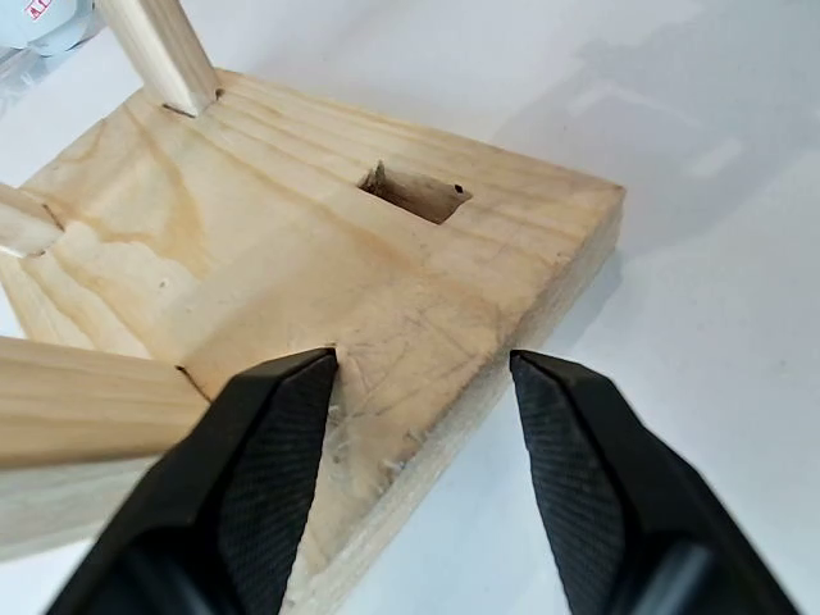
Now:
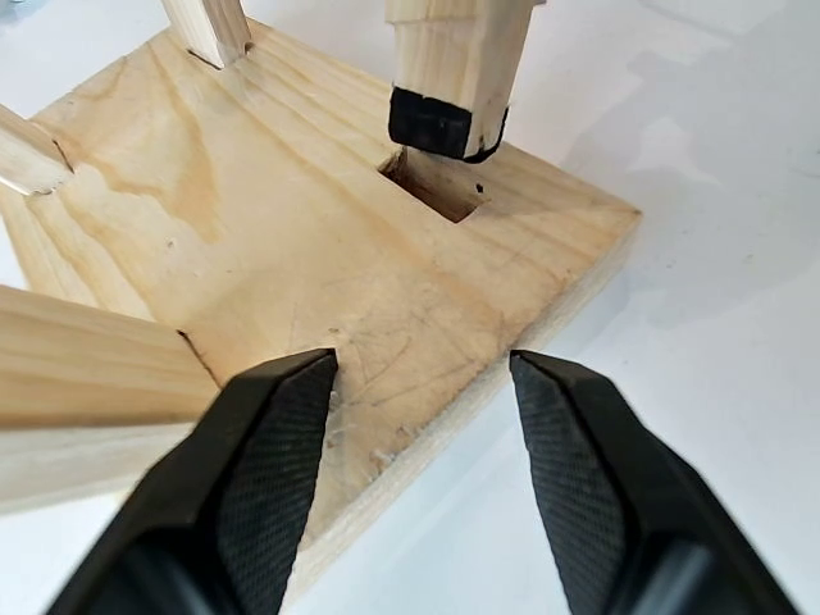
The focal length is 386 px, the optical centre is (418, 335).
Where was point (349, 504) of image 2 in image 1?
moved
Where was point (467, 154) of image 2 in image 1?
moved
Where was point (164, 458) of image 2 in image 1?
on the gripper
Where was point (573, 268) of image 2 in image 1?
moved
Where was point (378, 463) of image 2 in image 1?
moved
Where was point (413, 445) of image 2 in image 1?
moved
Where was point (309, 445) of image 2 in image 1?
on the gripper
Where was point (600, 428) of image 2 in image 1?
on the gripper
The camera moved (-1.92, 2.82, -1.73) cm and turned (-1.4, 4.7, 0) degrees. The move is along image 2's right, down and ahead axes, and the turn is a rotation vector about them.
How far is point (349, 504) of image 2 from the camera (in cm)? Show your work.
In image 1: it moved, so can't triangulate
Estimated depth ≈ 9.0 cm
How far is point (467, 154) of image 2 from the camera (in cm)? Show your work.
In image 1: it moved, so can't triangulate
Estimated depth ≈ 11.9 cm
